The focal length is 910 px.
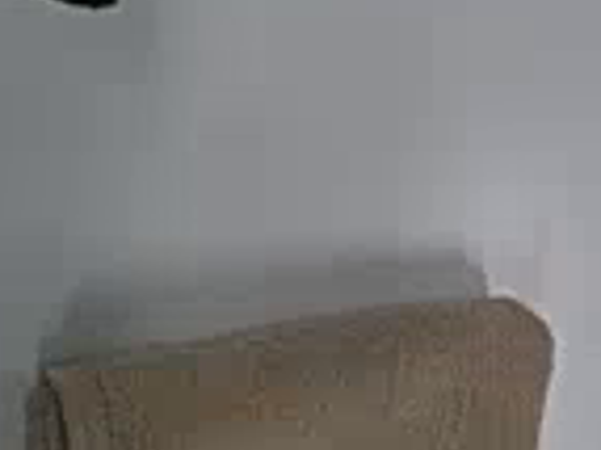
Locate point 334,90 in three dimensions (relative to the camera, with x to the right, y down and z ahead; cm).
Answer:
(1.1, -3.9, 27.2)

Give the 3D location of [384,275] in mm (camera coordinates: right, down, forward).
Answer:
(29, 17, 307)

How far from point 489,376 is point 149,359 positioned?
0.115m

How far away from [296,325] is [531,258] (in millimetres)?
94

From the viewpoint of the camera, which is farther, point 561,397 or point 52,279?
point 561,397

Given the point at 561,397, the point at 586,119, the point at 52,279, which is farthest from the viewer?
the point at 561,397

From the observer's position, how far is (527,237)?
324mm

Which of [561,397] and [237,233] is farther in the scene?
[561,397]

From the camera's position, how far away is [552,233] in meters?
0.329

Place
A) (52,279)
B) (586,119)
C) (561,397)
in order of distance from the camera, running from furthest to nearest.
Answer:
(561,397) → (586,119) → (52,279)

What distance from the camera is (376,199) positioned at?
0.293 meters

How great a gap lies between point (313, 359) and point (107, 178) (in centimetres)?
8.5

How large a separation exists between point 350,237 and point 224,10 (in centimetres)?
8.3

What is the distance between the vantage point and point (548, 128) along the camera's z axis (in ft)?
1.009

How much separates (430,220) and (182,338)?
0.288ft

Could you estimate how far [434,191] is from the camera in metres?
0.300

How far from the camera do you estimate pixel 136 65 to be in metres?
0.248

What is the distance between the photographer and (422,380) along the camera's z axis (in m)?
0.305

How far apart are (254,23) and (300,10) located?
13 millimetres

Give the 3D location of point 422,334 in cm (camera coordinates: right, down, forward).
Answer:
(4.1, 3.6, 30.2)

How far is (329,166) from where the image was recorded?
0.925 ft

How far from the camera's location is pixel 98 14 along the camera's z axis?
0.240 m
